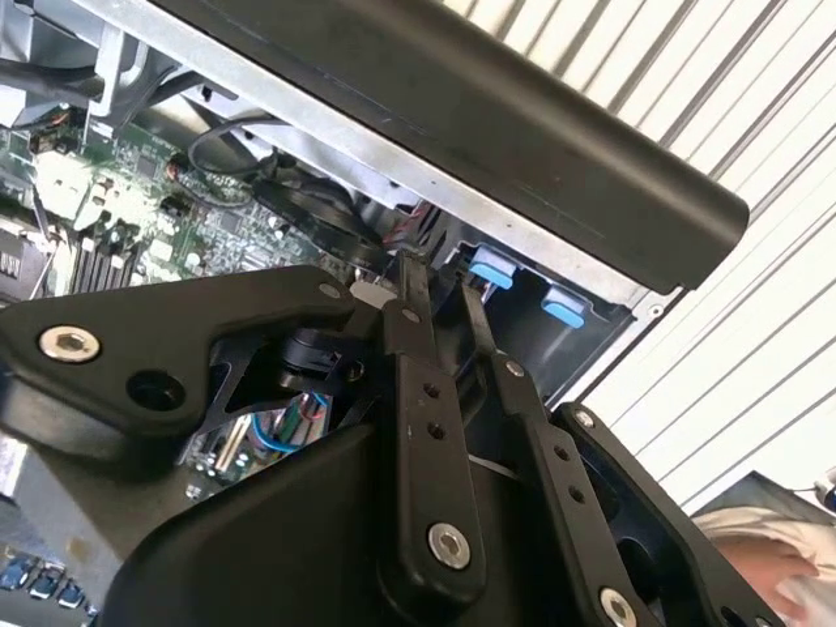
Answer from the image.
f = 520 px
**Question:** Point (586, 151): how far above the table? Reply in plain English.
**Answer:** Relative to the table, the height of point (586, 151) is 15.6 cm.

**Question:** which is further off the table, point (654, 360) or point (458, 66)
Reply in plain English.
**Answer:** Of point (654, 360) and point (458, 66), point (458, 66) is higher.

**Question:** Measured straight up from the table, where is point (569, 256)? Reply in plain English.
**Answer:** Measured up from the table, point (569, 256) is at 15.8 cm.

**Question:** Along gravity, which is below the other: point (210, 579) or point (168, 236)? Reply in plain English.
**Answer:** Of point (210, 579) and point (168, 236), point (168, 236) is lower.

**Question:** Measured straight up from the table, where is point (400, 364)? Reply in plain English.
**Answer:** Relative to the table, the height of point (400, 364) is 23.8 cm.

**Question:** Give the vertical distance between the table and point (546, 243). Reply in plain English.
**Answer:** Measured up from the table, point (546, 243) is at 15.8 cm.

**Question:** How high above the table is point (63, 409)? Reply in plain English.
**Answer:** Relative to the table, the height of point (63, 409) is 27.3 cm.

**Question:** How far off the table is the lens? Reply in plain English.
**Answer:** The camera is 31.7 cm above the table.

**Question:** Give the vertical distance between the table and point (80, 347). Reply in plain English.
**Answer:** Measured up from the table, point (80, 347) is at 26.5 cm.

